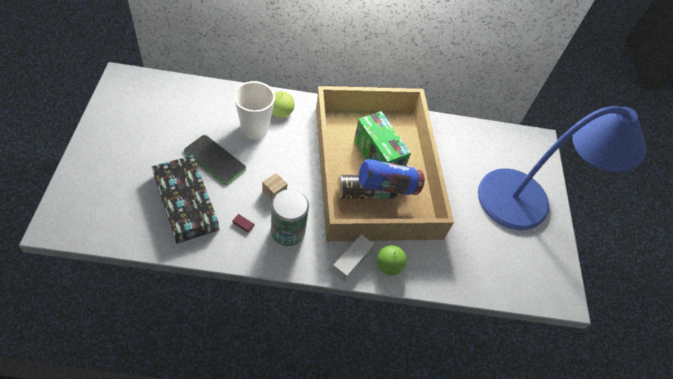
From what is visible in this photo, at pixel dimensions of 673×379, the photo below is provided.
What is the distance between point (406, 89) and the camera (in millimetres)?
1317

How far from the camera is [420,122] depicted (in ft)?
4.324

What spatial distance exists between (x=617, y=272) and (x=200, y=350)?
1.528 meters

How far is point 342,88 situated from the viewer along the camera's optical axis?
129.5 centimetres

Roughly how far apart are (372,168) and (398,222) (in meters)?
0.123

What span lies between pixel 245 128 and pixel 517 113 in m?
0.884

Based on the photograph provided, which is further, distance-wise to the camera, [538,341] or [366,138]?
[538,341]

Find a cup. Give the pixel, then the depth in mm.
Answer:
(254,101), 1258 mm

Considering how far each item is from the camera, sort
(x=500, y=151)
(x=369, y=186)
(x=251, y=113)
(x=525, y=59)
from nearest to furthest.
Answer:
(x=369, y=186)
(x=251, y=113)
(x=500, y=151)
(x=525, y=59)

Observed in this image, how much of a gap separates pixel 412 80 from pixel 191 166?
74.0 cm

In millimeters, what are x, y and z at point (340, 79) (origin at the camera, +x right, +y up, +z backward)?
(12, 330, -1614)

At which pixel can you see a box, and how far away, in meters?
(185, 198), 1.116 meters

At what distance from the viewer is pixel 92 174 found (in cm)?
116.6

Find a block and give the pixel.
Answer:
(352, 258)

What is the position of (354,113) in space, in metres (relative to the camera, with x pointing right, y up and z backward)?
(0.046, 0.192, -1.352)

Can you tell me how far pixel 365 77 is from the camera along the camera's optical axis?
1600 millimetres

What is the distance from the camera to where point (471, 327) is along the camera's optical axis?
1831mm

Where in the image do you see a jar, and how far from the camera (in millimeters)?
(390, 177), 1107 millimeters

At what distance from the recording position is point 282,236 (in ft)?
3.573

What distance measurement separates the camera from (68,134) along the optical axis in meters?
2.081
